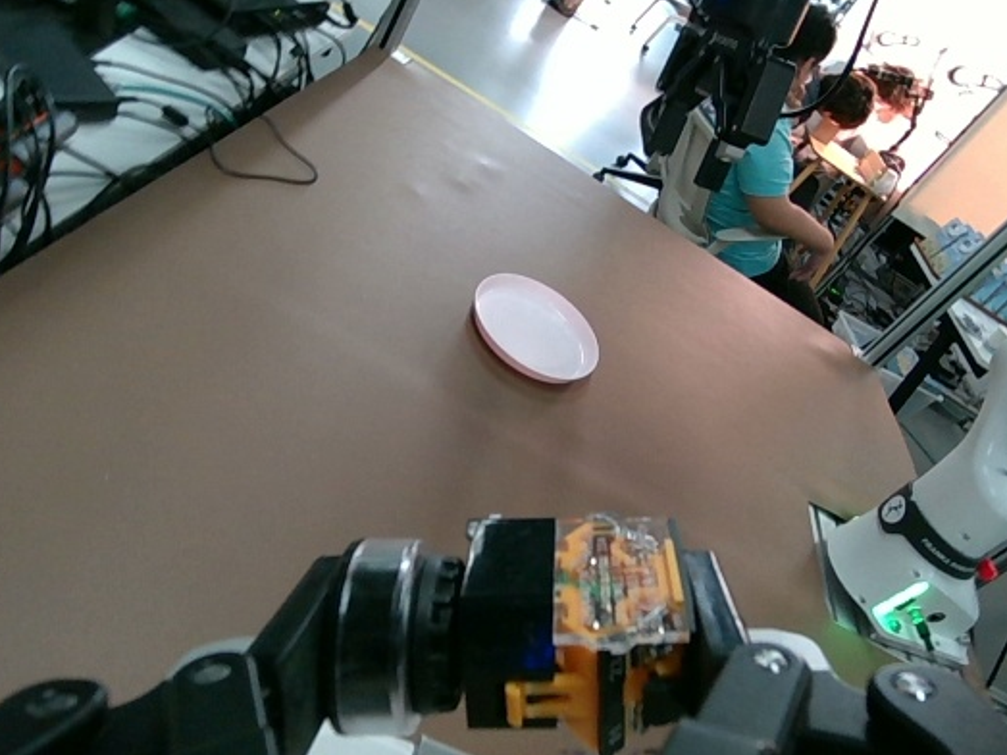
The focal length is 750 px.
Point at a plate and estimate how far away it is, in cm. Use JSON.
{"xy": [530, 324], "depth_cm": 103.1}
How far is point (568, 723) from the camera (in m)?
0.128
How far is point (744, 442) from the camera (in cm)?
112.8
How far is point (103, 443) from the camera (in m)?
0.596
